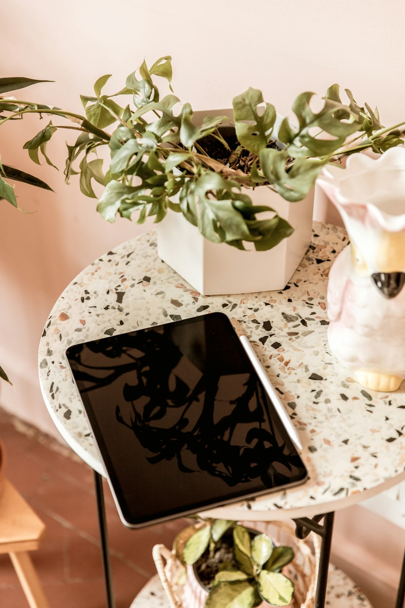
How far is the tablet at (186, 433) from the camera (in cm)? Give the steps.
Edge pixels: (156, 325), (217, 506)
True size ≈ 19.4 cm
Apparent size = √((217 − 156)² + (506 − 325)²) = 191 px
Focal length ≈ 590 px
Distance = focal length × true size / apparent size = 590 × 19.4 / 191 = 59.9 cm
